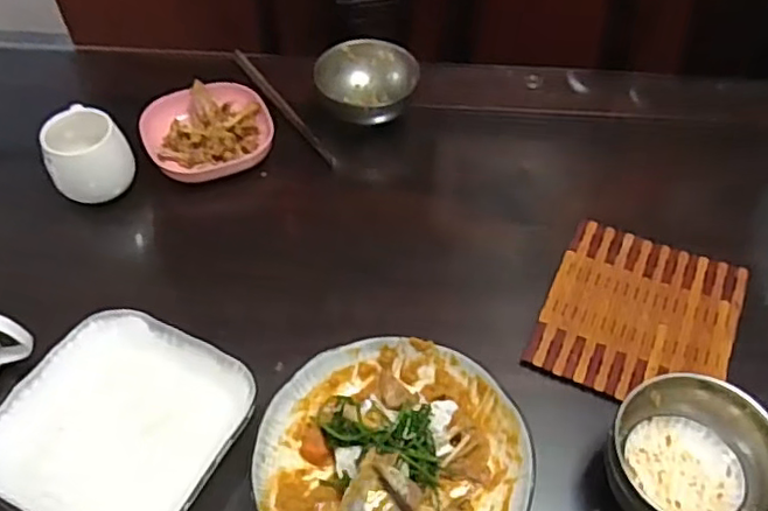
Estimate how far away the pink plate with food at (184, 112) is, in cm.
84.1
